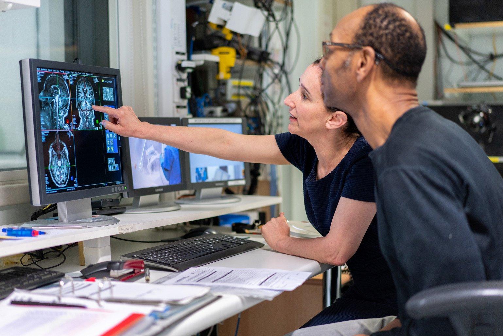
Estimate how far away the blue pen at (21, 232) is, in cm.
133.5
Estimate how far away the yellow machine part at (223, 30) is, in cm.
277.7
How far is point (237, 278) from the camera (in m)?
1.267
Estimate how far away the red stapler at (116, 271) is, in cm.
129.9
